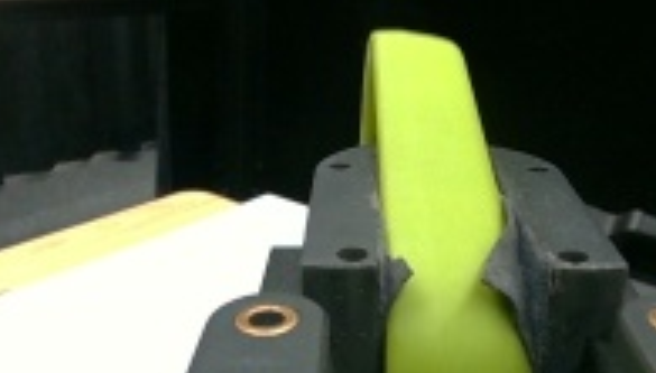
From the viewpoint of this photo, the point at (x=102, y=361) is 41.9 cm away.
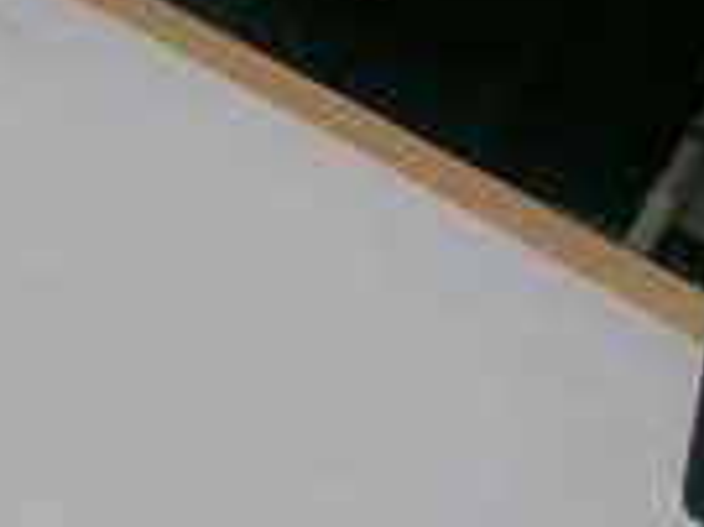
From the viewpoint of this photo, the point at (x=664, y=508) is 35.8 cm away.
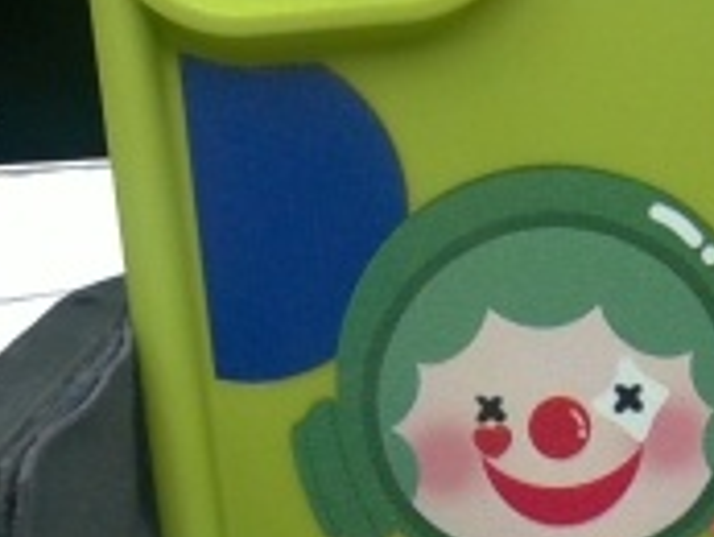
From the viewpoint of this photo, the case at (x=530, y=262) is 7.6 cm away.
